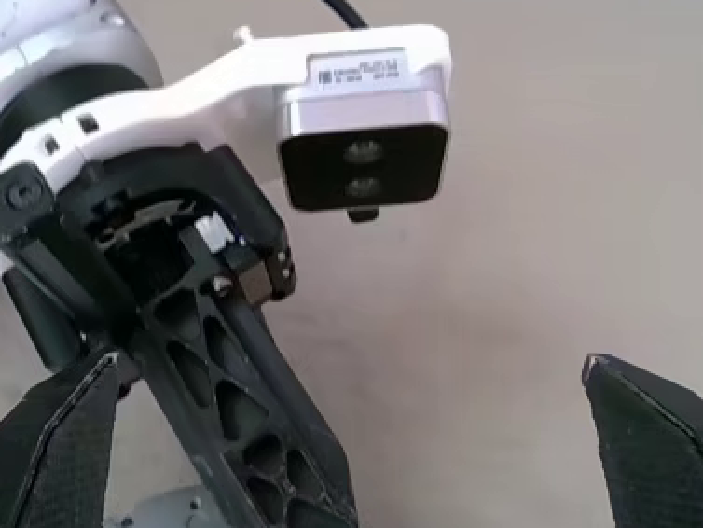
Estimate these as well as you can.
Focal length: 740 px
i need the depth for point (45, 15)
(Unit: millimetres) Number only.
180
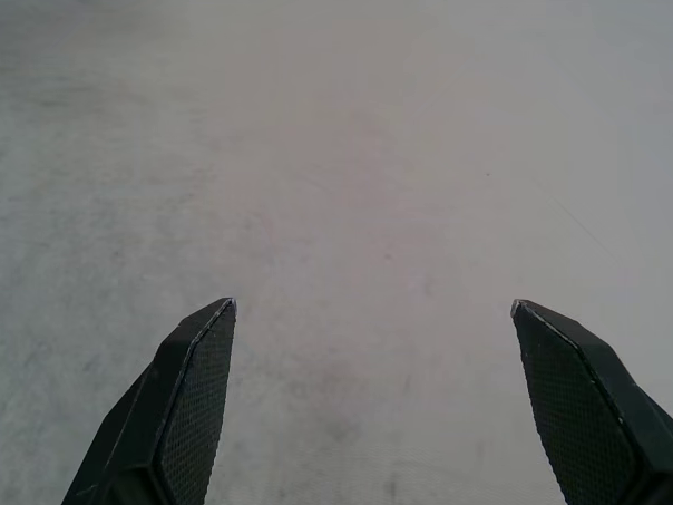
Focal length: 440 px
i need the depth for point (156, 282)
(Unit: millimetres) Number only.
171
